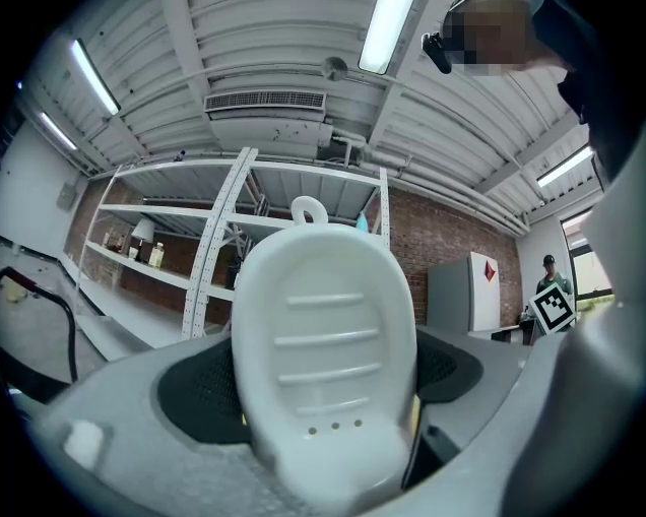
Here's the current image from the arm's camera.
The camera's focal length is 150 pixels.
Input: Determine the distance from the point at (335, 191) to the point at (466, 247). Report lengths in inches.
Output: It's about 77.4 inches.
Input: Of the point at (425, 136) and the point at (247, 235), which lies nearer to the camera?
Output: The point at (247, 235) is in front.
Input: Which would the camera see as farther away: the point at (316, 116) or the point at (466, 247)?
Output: That's the point at (466, 247).
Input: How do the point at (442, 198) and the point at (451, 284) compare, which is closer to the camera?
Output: The point at (451, 284), I think.
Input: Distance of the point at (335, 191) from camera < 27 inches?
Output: no
